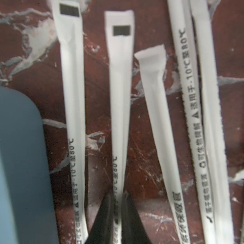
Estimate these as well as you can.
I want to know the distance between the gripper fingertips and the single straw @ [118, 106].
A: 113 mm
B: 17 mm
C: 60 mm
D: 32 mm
C
